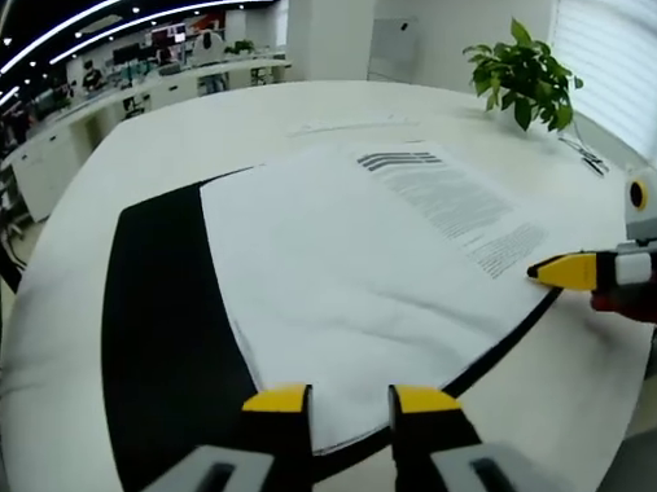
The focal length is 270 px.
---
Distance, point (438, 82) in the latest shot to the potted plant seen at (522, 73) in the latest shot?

about 233.4 centimeters

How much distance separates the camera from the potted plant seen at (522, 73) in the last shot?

about 52.7 centimeters

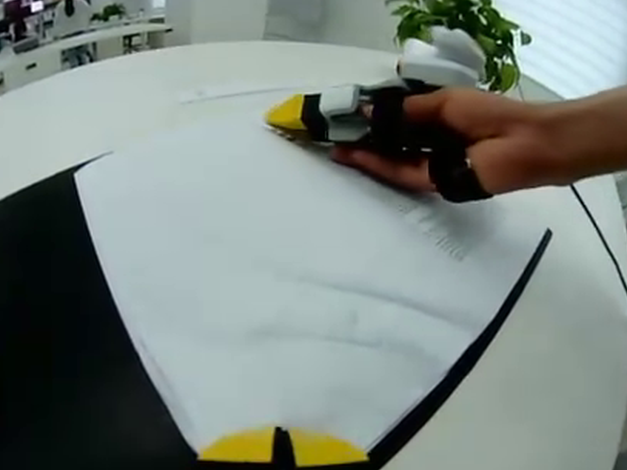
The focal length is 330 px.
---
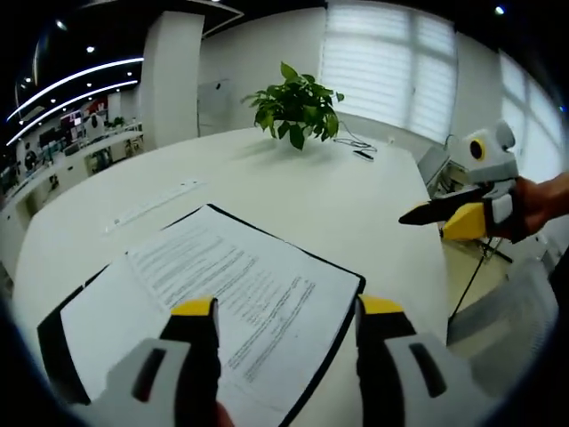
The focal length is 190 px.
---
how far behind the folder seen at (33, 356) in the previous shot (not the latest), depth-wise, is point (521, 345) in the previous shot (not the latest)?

about 6.3 centimeters

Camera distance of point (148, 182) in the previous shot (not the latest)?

about 22.7 centimeters

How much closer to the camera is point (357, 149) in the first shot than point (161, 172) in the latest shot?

14.8 centimeters

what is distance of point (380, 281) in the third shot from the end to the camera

about 19.1 centimeters

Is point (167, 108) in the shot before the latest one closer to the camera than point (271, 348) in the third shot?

no

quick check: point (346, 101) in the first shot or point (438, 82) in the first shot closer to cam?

point (346, 101) in the first shot

